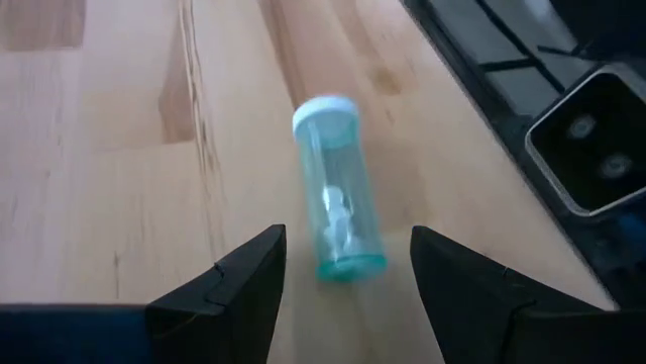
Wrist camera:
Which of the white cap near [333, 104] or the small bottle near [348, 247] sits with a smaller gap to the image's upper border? The white cap
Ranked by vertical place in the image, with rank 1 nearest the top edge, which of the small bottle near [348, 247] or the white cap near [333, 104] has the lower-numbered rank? The white cap
